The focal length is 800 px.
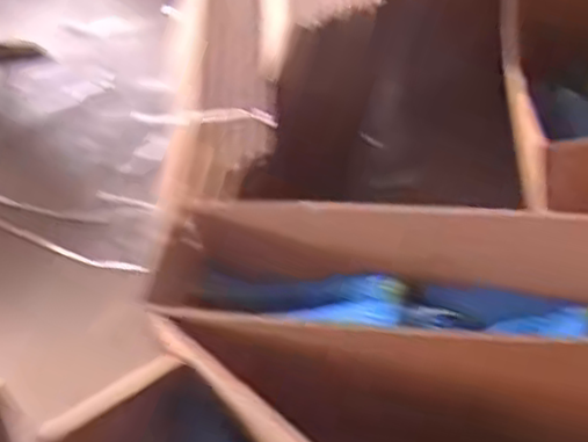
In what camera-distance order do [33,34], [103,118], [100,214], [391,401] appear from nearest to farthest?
[391,401] → [100,214] → [103,118] → [33,34]

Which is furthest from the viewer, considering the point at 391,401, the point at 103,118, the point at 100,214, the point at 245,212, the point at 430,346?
the point at 103,118

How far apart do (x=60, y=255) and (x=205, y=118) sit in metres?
0.39

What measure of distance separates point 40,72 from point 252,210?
2.750ft

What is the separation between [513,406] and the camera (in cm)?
77.6

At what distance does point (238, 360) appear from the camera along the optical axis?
2.662ft

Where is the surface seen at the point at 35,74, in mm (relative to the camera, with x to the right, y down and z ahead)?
(-454, -256, 1598)

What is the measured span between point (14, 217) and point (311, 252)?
58.1 centimetres

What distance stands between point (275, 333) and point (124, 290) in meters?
0.41

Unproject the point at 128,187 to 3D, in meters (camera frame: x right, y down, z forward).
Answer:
(-0.245, -0.047, 1.299)

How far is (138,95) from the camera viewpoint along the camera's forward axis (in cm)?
148.2

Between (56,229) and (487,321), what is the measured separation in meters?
0.71

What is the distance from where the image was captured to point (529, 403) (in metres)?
0.76

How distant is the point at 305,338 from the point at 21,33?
41.47 inches

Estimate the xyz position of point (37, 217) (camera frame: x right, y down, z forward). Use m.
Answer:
(-0.372, 0.001, 1.291)

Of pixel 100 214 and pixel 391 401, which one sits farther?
pixel 100 214

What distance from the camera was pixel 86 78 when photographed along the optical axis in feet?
5.36

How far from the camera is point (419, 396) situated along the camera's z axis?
2.630ft

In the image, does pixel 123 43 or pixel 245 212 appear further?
pixel 123 43

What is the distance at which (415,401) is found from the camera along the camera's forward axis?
808 millimetres

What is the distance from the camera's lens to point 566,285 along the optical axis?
0.85m

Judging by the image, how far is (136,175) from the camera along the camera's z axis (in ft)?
4.31

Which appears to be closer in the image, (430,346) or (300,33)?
(430,346)
